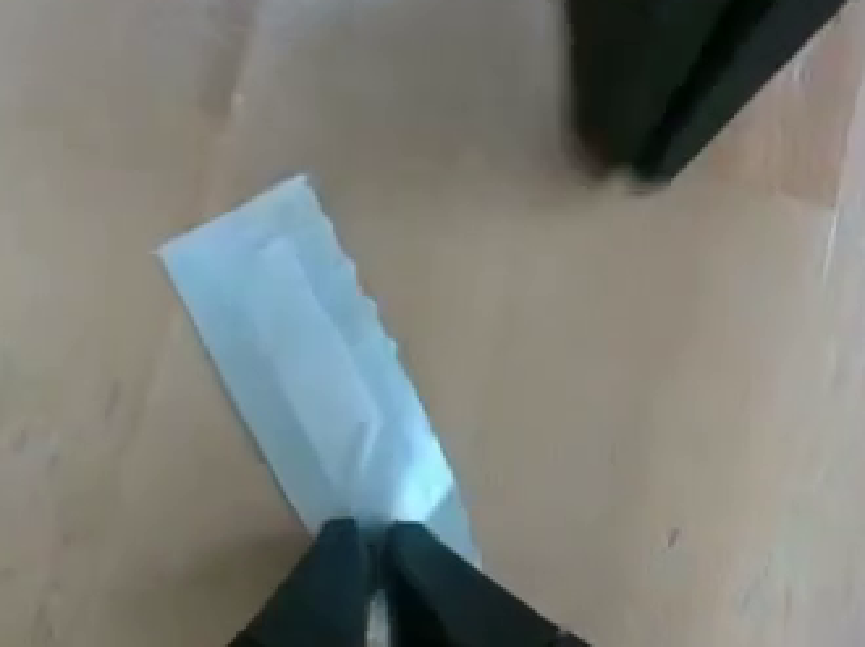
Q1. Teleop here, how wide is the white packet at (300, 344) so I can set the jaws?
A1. approx. 18 millimeters

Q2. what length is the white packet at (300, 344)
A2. approx. 38 millimeters

